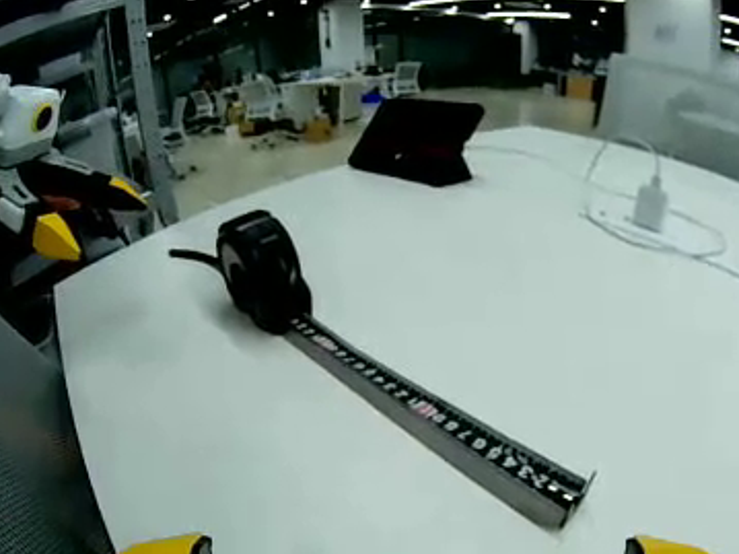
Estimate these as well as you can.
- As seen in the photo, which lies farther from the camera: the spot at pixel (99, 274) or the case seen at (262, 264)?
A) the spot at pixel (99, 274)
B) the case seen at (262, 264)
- A
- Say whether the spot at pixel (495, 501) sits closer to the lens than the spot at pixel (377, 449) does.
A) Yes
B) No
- A
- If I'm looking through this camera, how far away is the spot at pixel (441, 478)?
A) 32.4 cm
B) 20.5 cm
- B
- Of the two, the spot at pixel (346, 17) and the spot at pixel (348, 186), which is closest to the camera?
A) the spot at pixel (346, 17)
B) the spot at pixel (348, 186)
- B
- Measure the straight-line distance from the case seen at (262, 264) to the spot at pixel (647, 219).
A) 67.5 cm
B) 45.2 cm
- B
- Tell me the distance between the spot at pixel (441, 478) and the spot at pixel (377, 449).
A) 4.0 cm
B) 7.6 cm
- A
